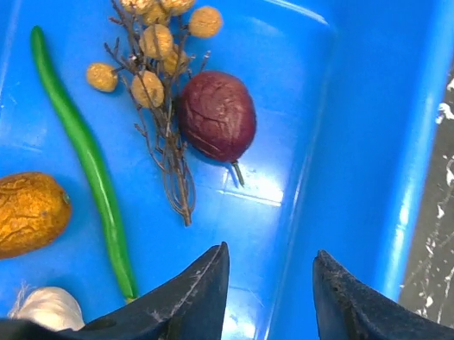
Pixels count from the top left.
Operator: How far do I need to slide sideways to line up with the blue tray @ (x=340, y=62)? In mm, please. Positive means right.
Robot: 54
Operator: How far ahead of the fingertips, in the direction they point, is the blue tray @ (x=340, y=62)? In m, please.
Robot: 0.204
